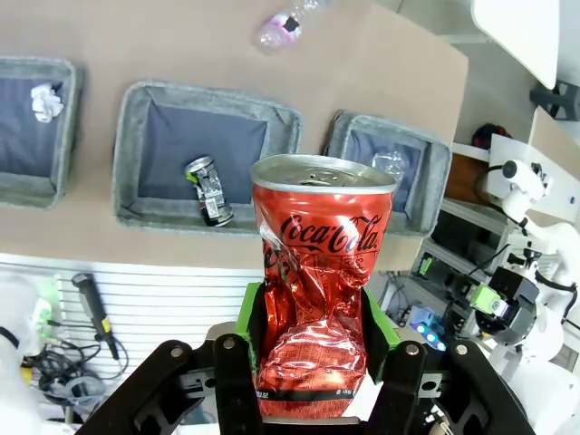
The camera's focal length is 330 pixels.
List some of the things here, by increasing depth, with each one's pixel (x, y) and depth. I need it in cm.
crumpled white paper: [46, 105]; 38.4 cm
gray fabric bin: [35, 157]; 41.9 cm
clear plastic bottle: [285, 27]; 46.7 cm
gray fabric bin: [163, 127]; 49.7 cm
crushed black can: [215, 209]; 53.3 cm
black handheld tool: [92, 305]; 65.3 cm
gray fabric bin: [363, 139]; 65.3 cm

